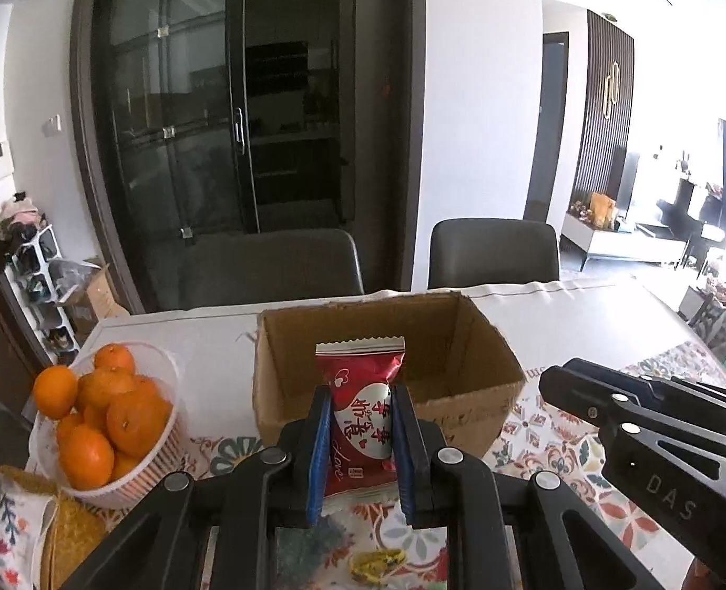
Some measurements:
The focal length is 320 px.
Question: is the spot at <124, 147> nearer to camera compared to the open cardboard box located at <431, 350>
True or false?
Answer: false

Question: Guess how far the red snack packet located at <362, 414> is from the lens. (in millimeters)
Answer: around 106 mm

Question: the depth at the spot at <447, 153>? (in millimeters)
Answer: around 1293 mm

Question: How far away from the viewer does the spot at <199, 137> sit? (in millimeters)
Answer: around 1170 mm

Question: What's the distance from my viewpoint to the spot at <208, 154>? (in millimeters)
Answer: around 1223 mm

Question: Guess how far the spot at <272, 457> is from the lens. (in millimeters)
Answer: around 75 mm

